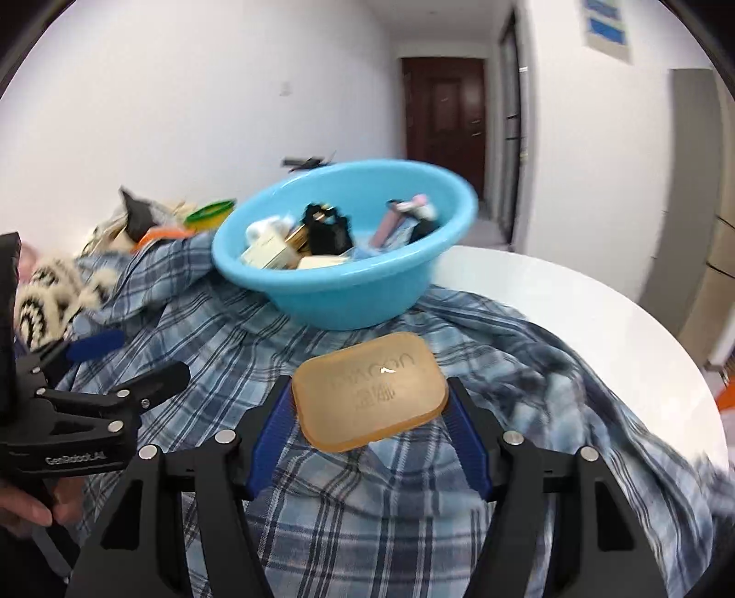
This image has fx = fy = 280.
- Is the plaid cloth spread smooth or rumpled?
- Rumpled
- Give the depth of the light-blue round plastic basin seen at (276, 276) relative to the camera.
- About 21.1 centimetres
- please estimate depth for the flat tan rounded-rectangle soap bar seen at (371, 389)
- About 10.6 centimetres
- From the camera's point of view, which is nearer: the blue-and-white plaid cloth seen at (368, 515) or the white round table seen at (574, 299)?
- The blue-and-white plaid cloth
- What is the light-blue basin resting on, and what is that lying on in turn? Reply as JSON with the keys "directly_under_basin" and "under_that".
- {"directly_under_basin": "plaid cloth", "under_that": "white table"}
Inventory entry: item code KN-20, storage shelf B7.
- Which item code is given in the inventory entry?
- KN-20
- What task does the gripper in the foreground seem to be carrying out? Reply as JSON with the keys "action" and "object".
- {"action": "gripping and holding up", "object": "tan soap-like bar"}
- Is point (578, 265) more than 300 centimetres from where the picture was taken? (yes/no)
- No
